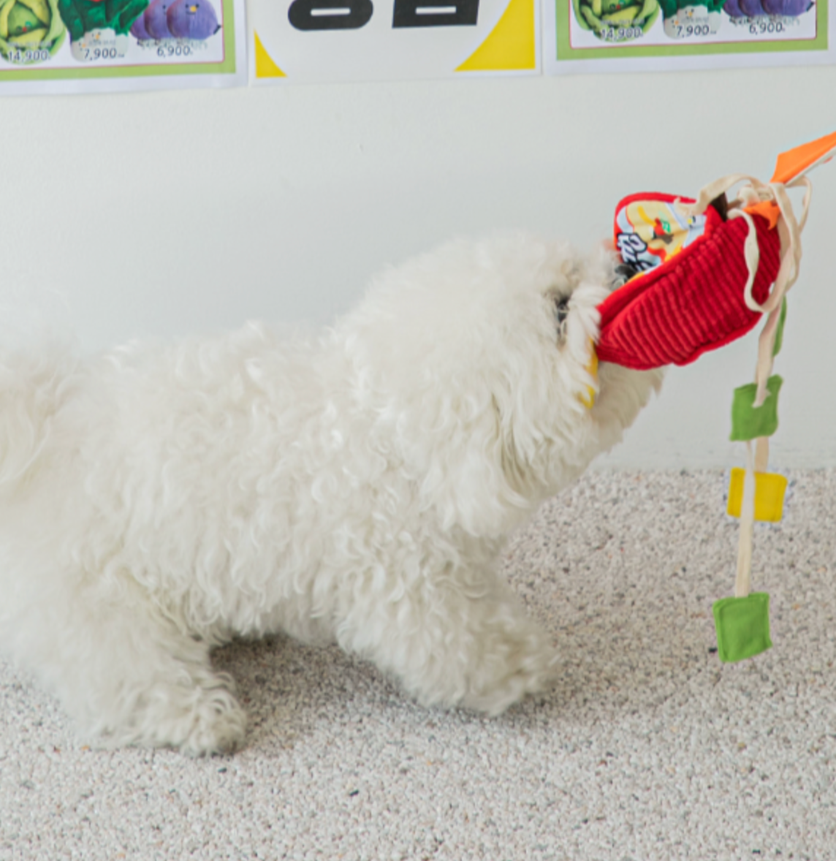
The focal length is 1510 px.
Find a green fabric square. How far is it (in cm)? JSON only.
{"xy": [753, 416], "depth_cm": 94.8}
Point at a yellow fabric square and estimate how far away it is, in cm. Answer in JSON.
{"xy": [763, 495], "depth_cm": 99.3}
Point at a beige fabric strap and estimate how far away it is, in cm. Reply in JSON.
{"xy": [747, 530], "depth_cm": 98.6}
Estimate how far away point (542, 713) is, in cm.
109.5
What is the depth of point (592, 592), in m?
1.263
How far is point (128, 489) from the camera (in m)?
1.037
